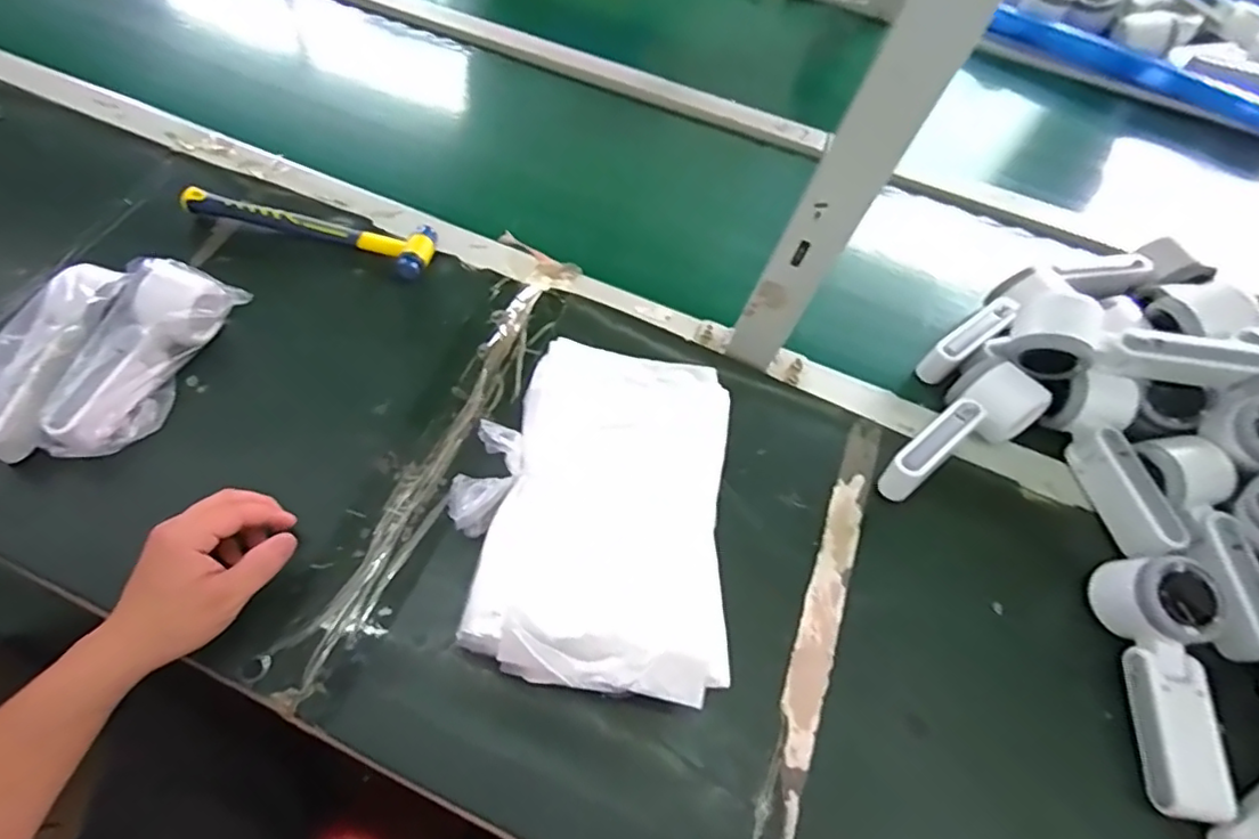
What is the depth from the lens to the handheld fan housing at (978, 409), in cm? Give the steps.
Opposite edges: (890, 501), (1027, 374)
Real size across the line of sight ≈ 15.3 cm
Apparent size = √((1027 − 890)² + (501 − 374)²) = 187 px
Focal length ≈ 650 px
Distance = focal length × real size / apparent size = 650 × 15.3 / 187 = 53.2 cm
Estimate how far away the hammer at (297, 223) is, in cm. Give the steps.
Opposite edges: (185, 208), (436, 252)
Real size across the line of sight ≈ 24.6 cm
Apparent size = √((436 − 185)² + (252 − 208)²) = 255 px
Distance = focal length × real size / apparent size = 650 × 24.6 / 255 = 62.7 cm
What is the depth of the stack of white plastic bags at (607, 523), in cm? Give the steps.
Opposite edges: (583, 343), (583, 691)
Real size across the line of sight ≈ 25.6 cm
Apparent size = 691 − 343 = 348 px
Distance = focal length × real size / apparent size = 650 × 25.6 / 348 = 47.8 cm
